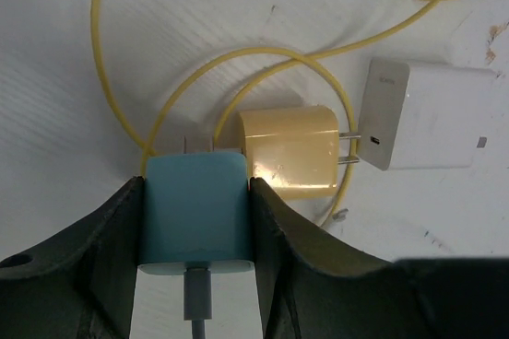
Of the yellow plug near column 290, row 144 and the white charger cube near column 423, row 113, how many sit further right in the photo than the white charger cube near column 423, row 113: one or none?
none
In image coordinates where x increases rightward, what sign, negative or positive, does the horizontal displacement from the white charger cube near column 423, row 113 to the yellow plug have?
negative
